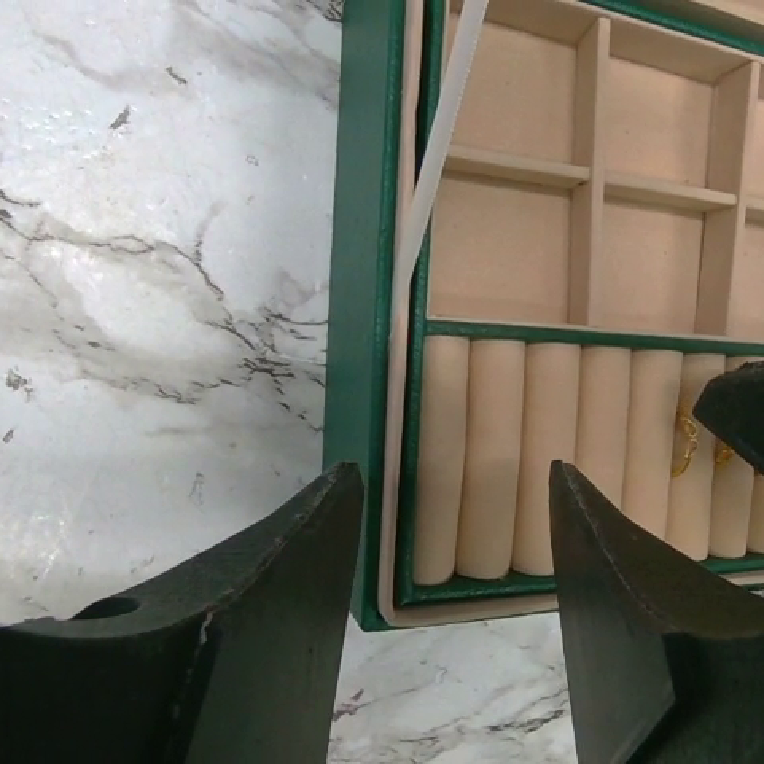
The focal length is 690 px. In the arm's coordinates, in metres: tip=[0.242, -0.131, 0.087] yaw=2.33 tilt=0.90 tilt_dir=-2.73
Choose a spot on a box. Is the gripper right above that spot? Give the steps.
Box: pixel (726, 191)
Spot straight below the gripper: (422, 464)
Error right in the picture ≈ 0.098 m
Error up in the picture ≈ 0.077 m
Picture right, in the arm's axes = (cos(yaw), sin(yaw)) = (cos(2.33), sin(2.33)) = (-0.688, 0.725)
Picture up, in the arm's axes = (-sin(yaw), cos(yaw)) = (-0.725, -0.688)
Move = error right · picture right + error up · picture up = 0.098 · (-0.688, 0.725) + 0.077 · (-0.725, -0.688) = (-0.123, 0.018) m
Goal = tip + move = (0.242, -0.131) + (-0.123, 0.018) = (0.119, -0.113) m
Length of the move = √((-0.123)² + 0.018²) = 0.124 m
Lined up (within 0.02 m)? 0.124 ≥ 0.02, so no
